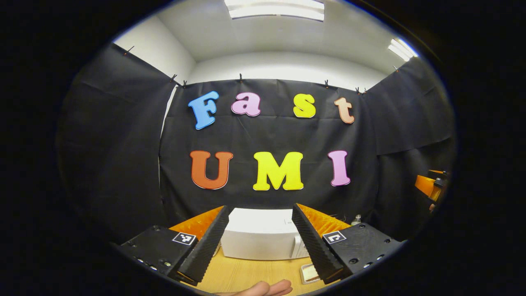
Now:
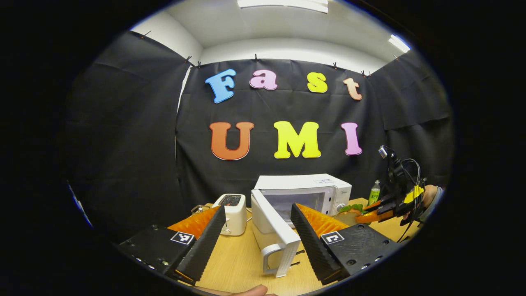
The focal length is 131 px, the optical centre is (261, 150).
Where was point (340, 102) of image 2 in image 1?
[329, 127]
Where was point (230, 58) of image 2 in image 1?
[217, 77]
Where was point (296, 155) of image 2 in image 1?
[276, 187]
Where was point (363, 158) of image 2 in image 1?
[350, 188]
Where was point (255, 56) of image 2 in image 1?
[240, 76]
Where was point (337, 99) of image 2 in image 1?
[326, 124]
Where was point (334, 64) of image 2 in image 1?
[326, 82]
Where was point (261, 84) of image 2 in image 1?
[244, 110]
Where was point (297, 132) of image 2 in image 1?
[279, 163]
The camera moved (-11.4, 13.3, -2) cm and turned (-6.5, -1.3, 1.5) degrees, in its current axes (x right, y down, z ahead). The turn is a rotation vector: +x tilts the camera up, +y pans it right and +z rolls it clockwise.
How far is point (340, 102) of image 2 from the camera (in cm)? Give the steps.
In image 1: (329, 127)
Lens distortion: too large to triangulate
Depth by eye ≈ 84.4 cm
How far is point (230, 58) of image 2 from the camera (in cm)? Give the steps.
In image 1: (217, 77)
Lens distortion: too large to triangulate
Depth by eye ≈ 90.5 cm
